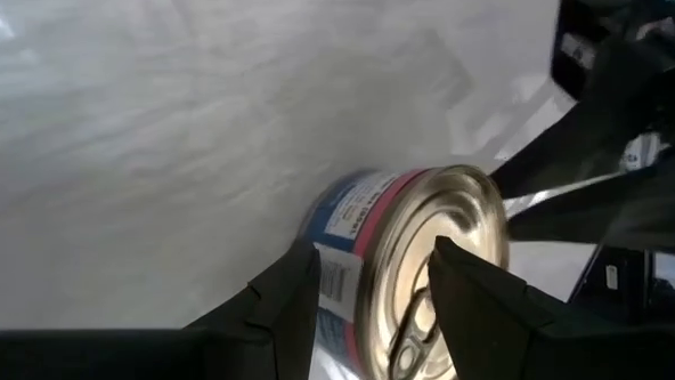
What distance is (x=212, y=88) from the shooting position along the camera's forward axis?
10.9 centimetres

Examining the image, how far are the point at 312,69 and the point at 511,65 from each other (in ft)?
0.529

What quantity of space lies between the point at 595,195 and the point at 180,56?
14.0 cm

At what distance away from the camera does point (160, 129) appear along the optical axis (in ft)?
0.329

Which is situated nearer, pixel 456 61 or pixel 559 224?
pixel 559 224

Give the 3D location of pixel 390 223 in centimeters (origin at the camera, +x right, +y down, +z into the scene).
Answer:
(1.5, 1.0, 10.8)

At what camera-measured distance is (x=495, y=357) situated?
0.068 m

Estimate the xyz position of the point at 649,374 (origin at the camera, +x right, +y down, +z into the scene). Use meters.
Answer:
(0.032, 0.019, 0.038)

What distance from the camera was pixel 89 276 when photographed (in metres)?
0.092

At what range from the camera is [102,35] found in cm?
9.0

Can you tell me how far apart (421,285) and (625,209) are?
0.243ft

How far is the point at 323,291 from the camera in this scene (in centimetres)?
11.5

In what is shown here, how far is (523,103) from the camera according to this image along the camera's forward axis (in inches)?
9.89

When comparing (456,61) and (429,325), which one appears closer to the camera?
(429,325)

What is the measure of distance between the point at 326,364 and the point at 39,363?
128mm

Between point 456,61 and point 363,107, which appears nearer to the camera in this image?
point 363,107

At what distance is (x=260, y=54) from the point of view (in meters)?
0.118
